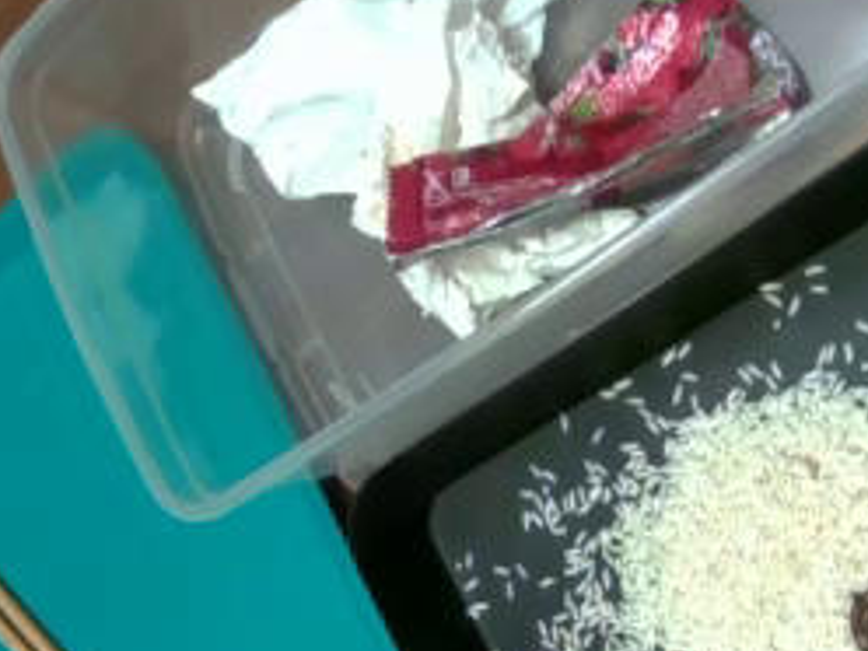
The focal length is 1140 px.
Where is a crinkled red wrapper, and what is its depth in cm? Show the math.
Position in the image: (684, 89)
Endpoints: (427, 254), (756, 28)
Size in the image = sqrt((756 - 427)^2 + (254 - 28)^2) = 399 px
True size: about 12.0 cm
Depth = focal length * true size / size in the image = 1140 * 12.0 / 399 = 34.3 cm
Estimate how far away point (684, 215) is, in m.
0.297
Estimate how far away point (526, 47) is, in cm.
38.5
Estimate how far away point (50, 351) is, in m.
0.524
